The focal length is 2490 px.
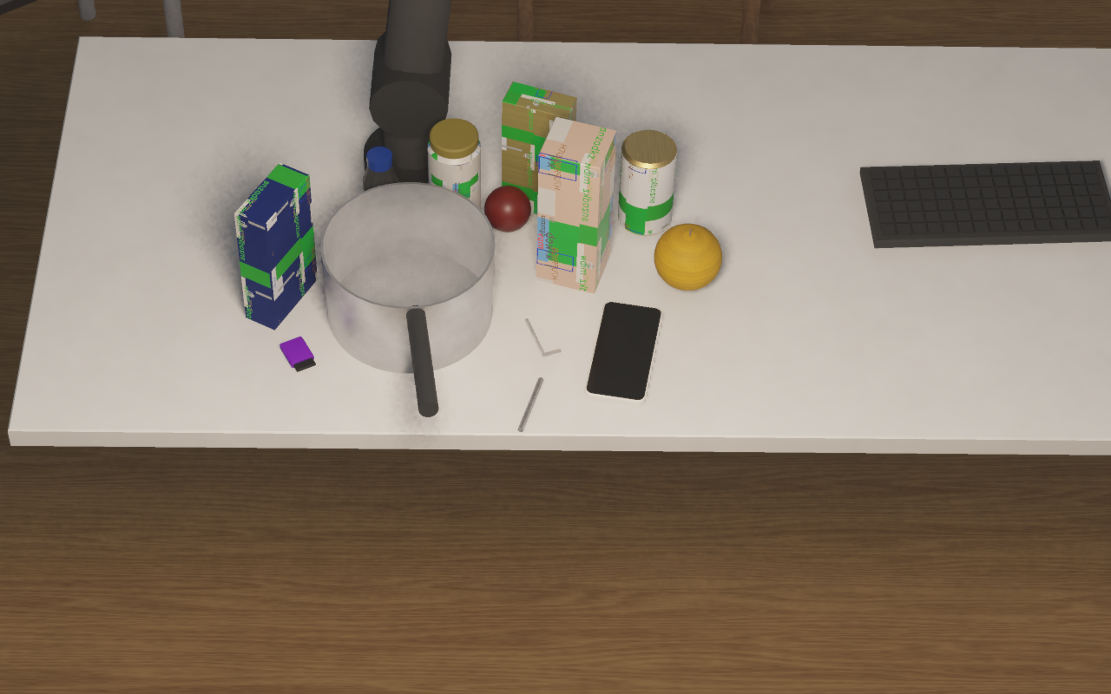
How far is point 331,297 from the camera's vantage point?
2852mm

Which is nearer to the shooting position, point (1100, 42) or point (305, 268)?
point (305, 268)

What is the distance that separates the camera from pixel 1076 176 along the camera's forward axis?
308.8 centimetres

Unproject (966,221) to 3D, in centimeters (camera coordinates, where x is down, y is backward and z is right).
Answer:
(-15.3, -303.7, 50.0)

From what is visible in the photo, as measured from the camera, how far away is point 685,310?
2951mm

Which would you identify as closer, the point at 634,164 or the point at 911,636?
the point at 634,164

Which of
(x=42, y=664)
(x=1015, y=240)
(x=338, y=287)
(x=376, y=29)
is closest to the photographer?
(x=338, y=287)

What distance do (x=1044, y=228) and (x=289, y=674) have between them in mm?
1293

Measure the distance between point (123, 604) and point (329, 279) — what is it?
1038mm

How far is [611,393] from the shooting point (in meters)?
2.853

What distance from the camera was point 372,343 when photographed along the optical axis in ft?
9.348

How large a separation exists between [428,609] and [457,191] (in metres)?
0.937

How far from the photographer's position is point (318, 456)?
387.3 centimetres

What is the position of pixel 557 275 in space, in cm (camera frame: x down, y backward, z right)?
(-8.5, -296.1, 0.3)

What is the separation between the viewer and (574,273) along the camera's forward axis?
295.0 cm

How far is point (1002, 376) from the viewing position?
289.3cm

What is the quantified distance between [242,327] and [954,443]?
83.5 centimetres
